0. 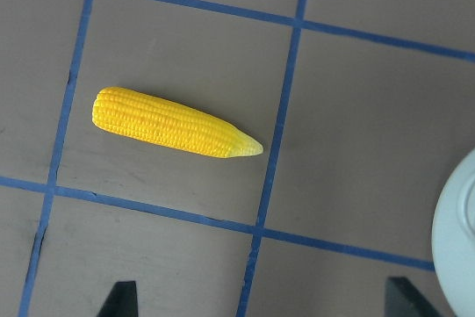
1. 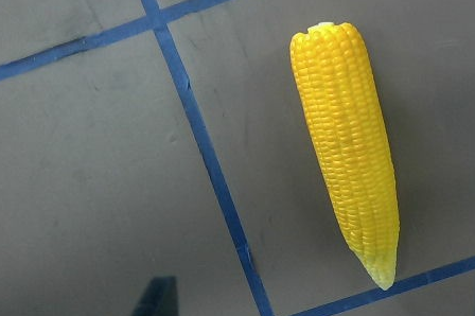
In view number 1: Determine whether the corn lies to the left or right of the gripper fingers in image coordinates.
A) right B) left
A

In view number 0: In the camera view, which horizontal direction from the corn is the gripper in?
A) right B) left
A

